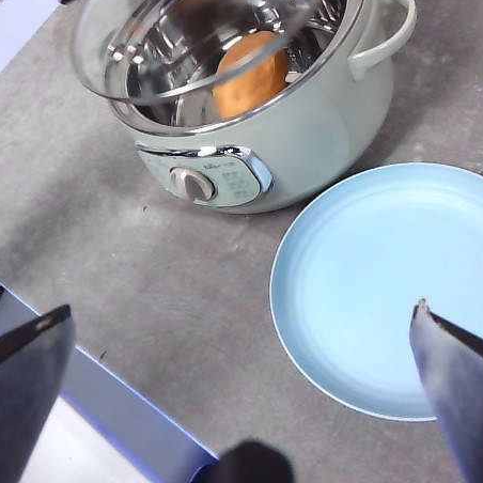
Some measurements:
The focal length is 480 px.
Would a rightward motion of the gripper carry it toward the steamer? (yes/no)

yes

What's the vertical direction in the image for the gripper to retreat from the orange-brown potato?

down

the spot where the steamer near column 322, row 109 is: what camera-relative move (left/right, up/down, forward/back) gets the orange-brown potato near column 251, row 75 there? Report lengths in millimeters.

right by 51, down by 43, back by 56

